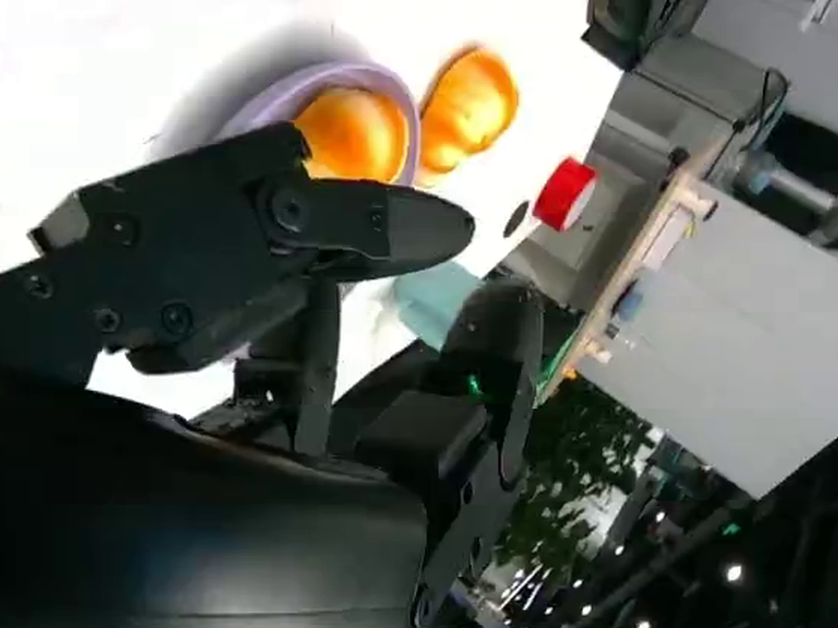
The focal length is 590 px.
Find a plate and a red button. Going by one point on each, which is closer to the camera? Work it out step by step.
Plate: pixel (334, 78), depth ≈ 31.0 cm
Red button: pixel (565, 194), depth ≈ 78.8 cm
Depths: 31.0 < 78.8
Answer: plate
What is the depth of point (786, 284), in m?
2.068
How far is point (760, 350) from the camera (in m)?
2.232
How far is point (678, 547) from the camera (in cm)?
472.7
